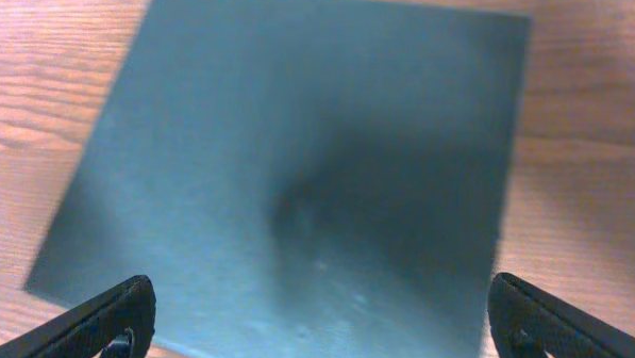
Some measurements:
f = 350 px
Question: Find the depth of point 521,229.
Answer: 215mm, roughly.

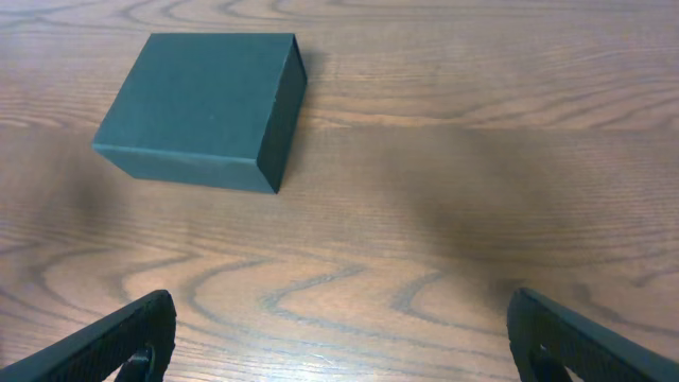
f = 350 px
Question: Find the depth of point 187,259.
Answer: 399mm, roughly.

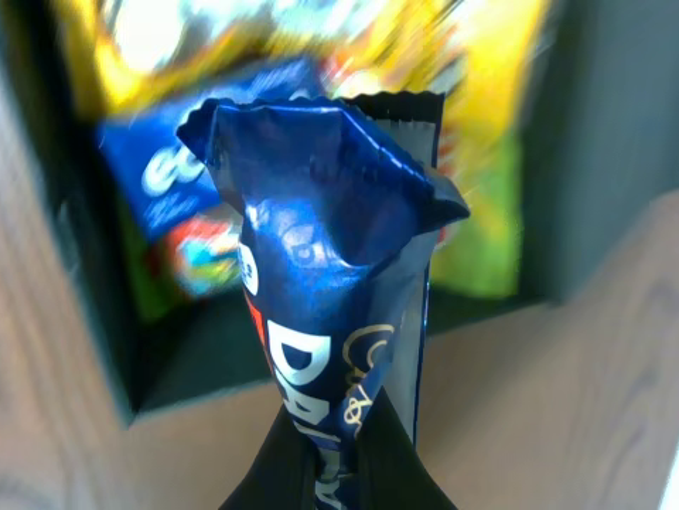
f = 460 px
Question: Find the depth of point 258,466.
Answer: 65mm, roughly.

